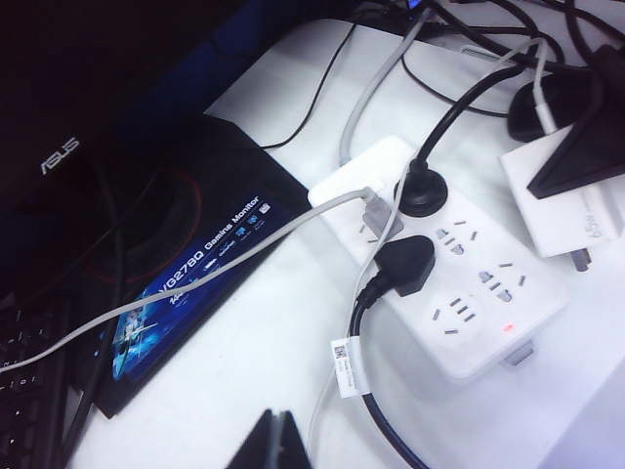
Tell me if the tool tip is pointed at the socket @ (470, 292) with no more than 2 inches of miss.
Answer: no
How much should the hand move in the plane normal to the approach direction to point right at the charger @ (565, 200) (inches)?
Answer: right 5.6 inches, down 0.9 inches
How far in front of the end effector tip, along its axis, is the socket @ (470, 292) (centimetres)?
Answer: 16.5 centimetres
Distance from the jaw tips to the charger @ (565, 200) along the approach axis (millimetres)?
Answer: 162 millimetres
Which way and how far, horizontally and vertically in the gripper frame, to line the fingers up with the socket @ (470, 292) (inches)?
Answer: right 4.0 inches, down 3.5 inches
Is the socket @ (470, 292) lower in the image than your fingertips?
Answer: no
